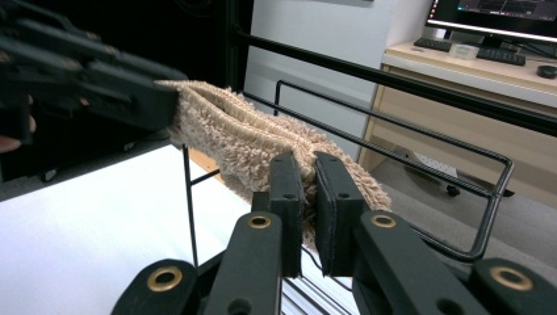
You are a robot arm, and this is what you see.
the surface at (x=280, y=221) depth from viewpoint = 2.7 inches
camera range to the fluffy towel at pixel (x=243, y=134) = 4.7 inches
the surface at (x=124, y=284) distance from the fluffy towel at pixel (x=243, y=134) = 13.8 inches
the surface at (x=515, y=187) observed depth = 43.9 inches
the surface at (x=107, y=129)–the surface at (x=335, y=37) distance = 50.1 inches
farther from viewpoint the surface at (x=335, y=37) vs the surface at (x=107, y=129) = the surface at (x=107, y=129)
distant one of the surface at (x=150, y=71), the surface at (x=59, y=93) = the surface at (x=150, y=71)
point-to-point distance the surface at (x=59, y=93)–the surface at (x=515, y=187) = 56.5 inches
